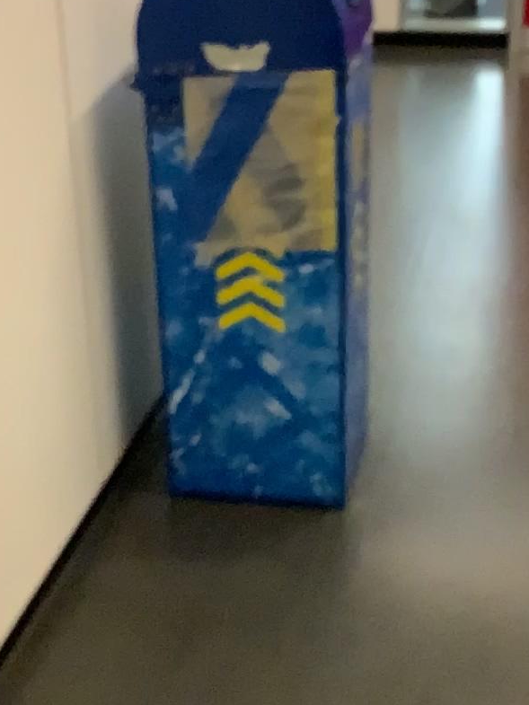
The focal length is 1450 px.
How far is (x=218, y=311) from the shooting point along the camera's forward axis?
9.02 feet

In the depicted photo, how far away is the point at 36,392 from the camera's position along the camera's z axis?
2.42 metres

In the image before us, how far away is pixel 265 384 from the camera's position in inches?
110

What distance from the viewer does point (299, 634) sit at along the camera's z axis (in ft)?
8.21

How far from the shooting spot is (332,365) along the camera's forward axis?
2.76m

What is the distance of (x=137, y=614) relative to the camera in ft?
8.43

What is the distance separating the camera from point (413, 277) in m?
3.95
